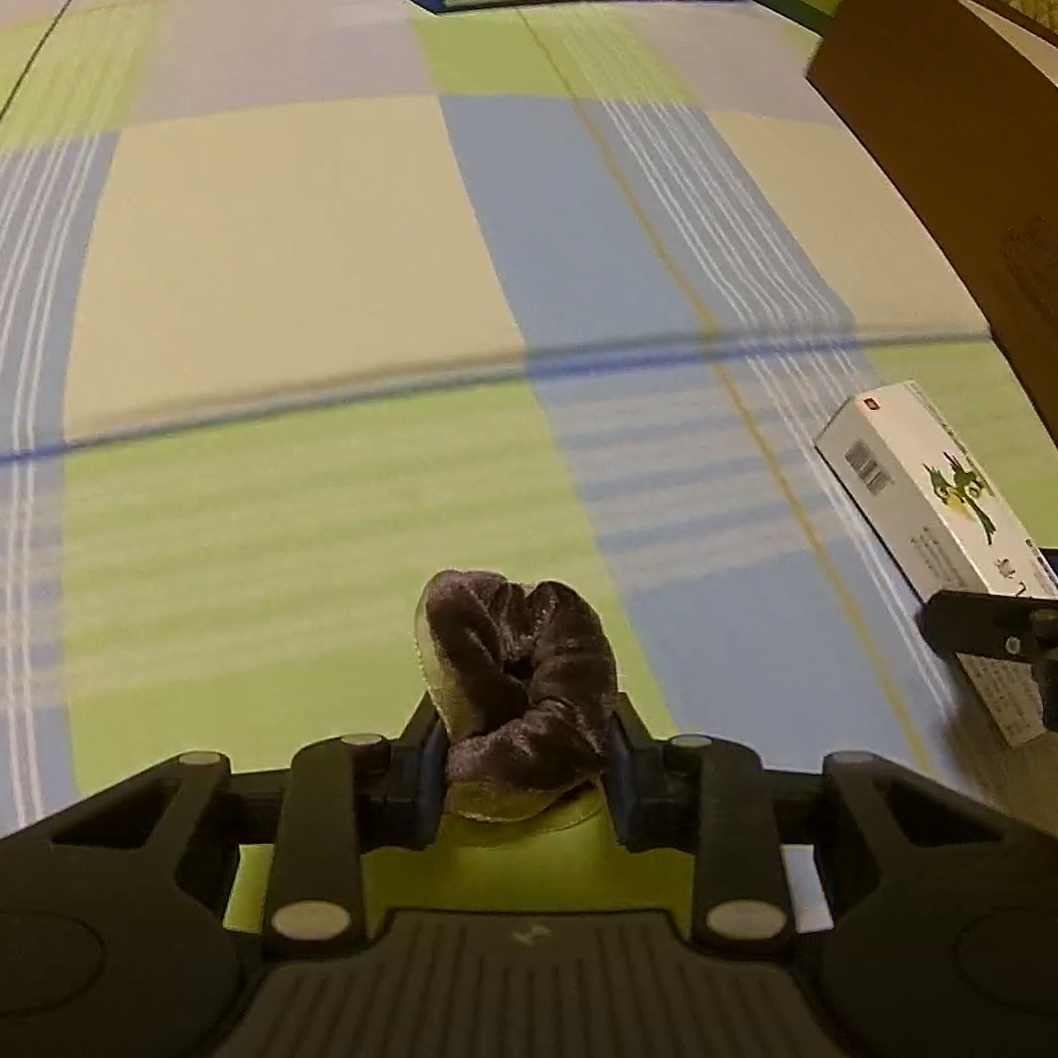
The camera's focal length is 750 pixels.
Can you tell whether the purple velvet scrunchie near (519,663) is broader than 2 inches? No
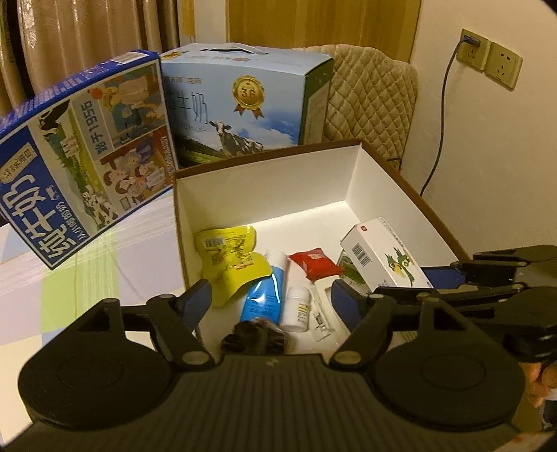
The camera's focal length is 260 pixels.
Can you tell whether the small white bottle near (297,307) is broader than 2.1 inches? No
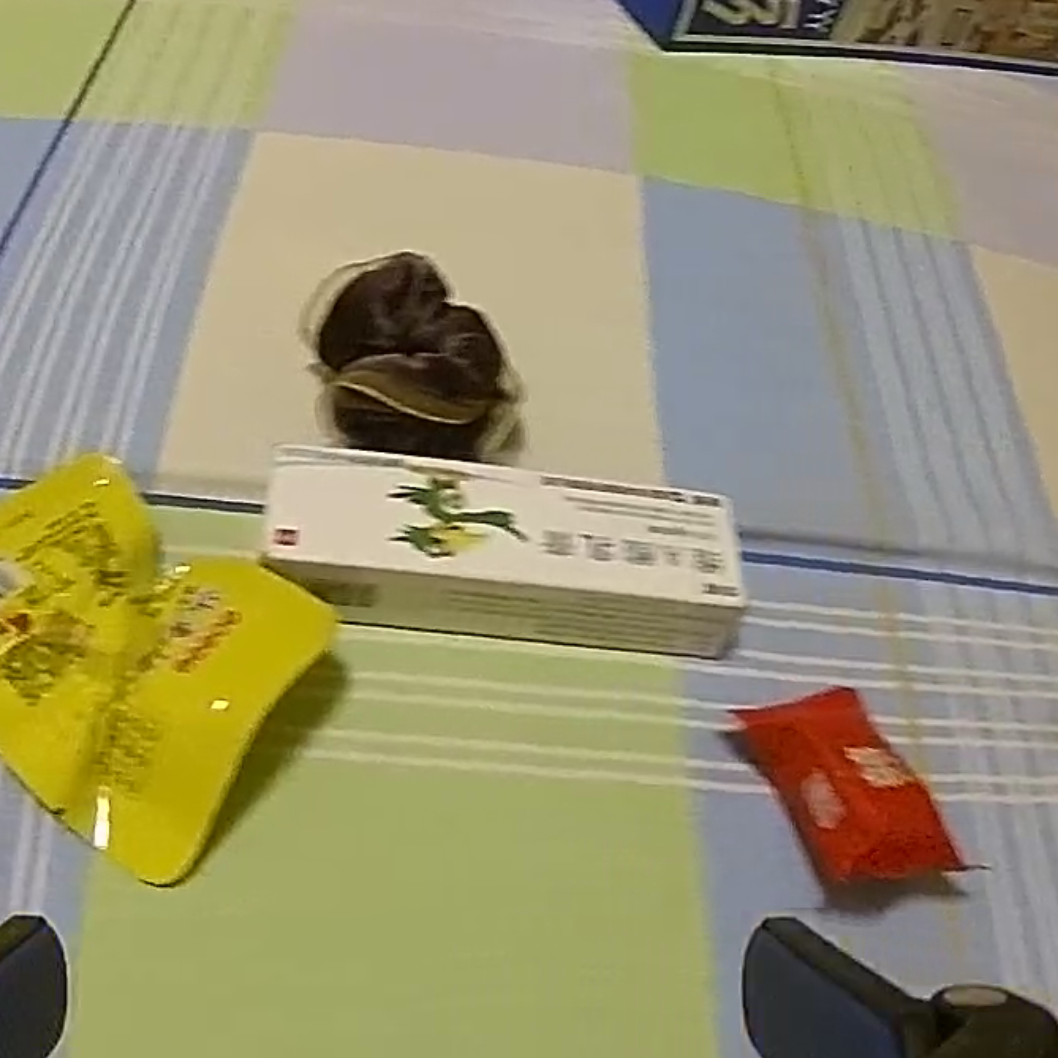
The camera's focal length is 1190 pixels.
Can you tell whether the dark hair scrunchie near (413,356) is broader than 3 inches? No
